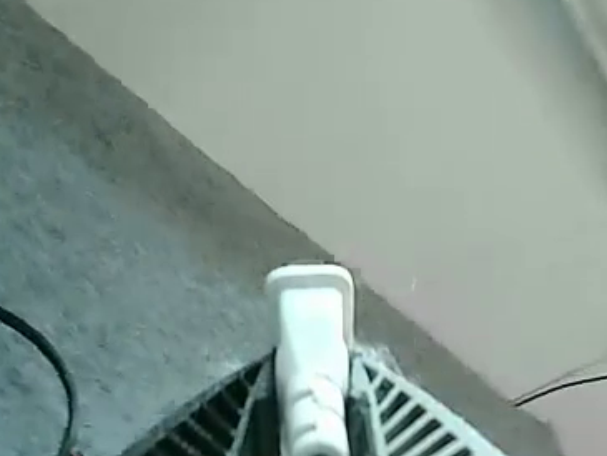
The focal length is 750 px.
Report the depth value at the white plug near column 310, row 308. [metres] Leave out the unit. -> 0.133
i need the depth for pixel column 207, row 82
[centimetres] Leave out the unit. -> 48.0
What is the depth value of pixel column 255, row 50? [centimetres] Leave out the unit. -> 47.0
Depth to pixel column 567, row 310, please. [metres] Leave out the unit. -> 0.651
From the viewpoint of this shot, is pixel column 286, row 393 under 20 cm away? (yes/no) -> Yes
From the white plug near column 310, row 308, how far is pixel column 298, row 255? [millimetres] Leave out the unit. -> 437
